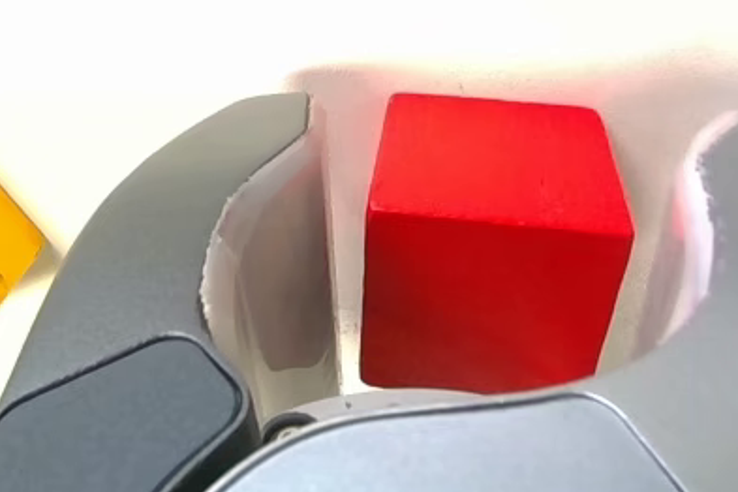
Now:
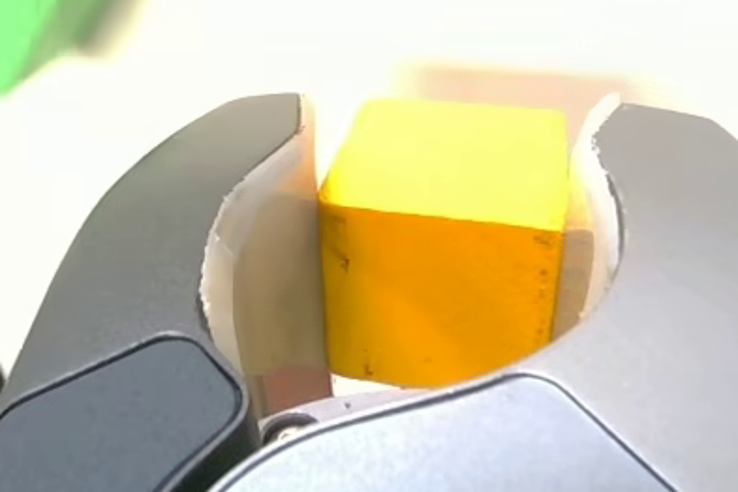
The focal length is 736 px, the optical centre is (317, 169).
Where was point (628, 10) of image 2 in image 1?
[63, 224]
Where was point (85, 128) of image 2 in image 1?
out of view
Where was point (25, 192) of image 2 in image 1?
out of view
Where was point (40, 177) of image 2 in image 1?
out of view
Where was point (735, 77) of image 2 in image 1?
hidden
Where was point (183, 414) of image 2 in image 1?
on the gripper
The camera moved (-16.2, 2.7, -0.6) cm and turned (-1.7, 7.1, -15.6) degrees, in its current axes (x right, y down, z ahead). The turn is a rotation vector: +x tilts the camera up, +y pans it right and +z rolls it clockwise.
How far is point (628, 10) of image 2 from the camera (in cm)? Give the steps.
Match in image 1: (63, 224)
Lens distortion: small
With the camera's turn undone = (63, 224) rotated by (1.7, -7.1, 15.6) degrees = (-46, 118)
Shift in x = -46 - 628 = -674 px
Pixels from centre = -46 - 317 = -363 px
Depth = (focal length * move right - pixels from centre * move ahead) / shift = (736 * (-16.2) - (-363) * (-0.6)) / (-674) = (-11923.2 - 217.8) / (-674) = -12141 / (-674) = 18.0 cm
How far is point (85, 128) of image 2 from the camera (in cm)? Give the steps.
Match in image 1: out of view, so can't triangulate
Estimated depth ≈ 23.4 cm
